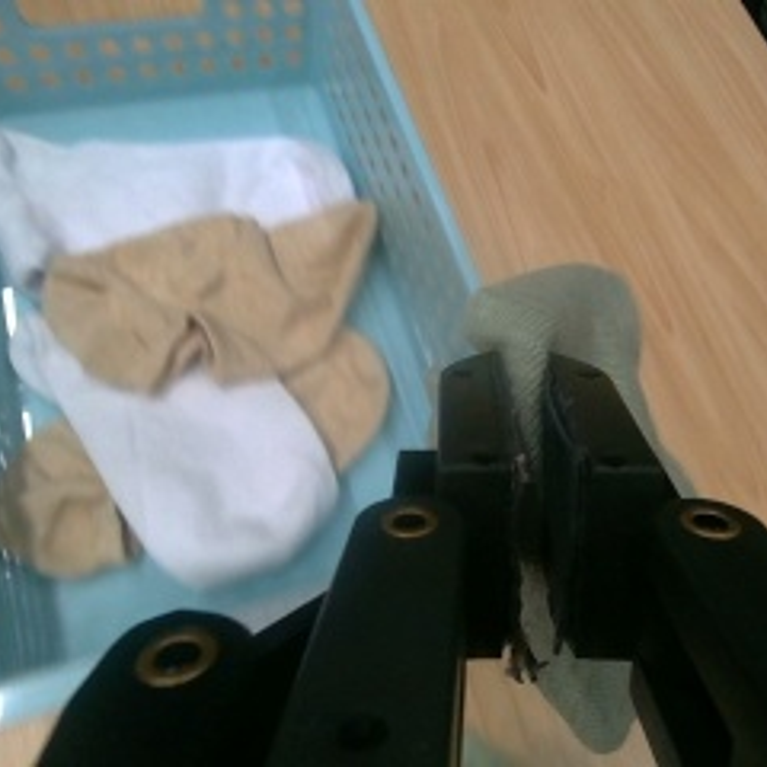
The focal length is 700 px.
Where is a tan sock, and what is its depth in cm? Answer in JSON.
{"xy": [52, 522], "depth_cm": 27.0}
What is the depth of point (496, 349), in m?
0.122
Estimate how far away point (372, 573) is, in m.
0.066
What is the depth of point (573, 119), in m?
0.428
